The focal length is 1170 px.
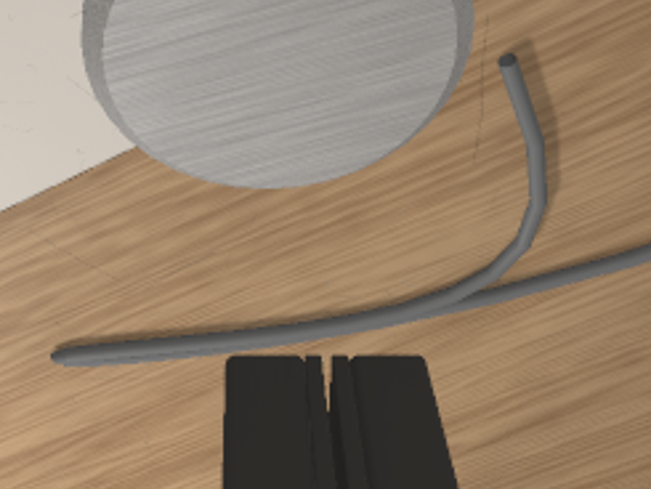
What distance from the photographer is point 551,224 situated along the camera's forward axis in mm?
418

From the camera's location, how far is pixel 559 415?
19.87 inches

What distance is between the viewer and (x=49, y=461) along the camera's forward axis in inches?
19.26

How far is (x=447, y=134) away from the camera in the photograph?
38.1 centimetres

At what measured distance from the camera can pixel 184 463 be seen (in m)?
0.501

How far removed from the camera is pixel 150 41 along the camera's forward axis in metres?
0.209

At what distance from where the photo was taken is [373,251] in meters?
0.418
